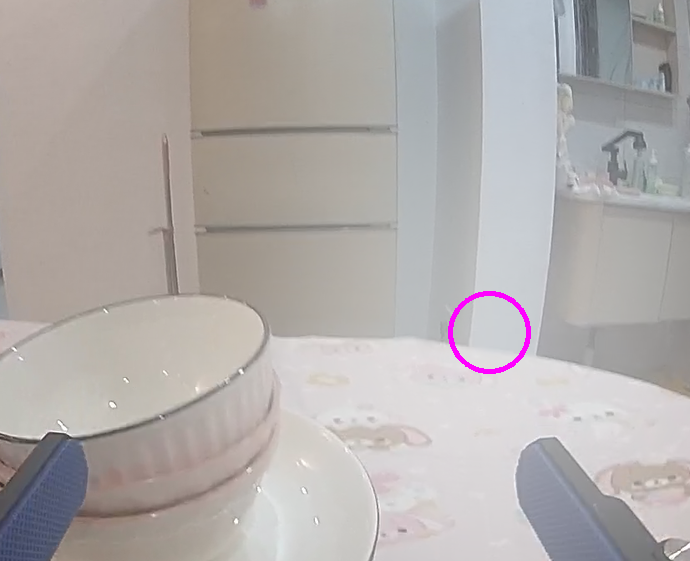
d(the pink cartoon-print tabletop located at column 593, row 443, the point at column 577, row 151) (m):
1.7
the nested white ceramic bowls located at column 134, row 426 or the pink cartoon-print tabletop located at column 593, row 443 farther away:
pink cartoon-print tabletop
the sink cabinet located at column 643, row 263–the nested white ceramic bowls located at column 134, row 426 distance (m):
1.7
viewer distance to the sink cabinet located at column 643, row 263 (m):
1.5
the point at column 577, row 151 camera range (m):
1.8
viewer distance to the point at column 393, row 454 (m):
0.3
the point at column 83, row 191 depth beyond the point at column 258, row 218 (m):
0.4
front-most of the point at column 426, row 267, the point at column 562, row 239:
point at column 562, row 239
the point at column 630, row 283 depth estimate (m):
1.5
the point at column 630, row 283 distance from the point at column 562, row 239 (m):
0.3
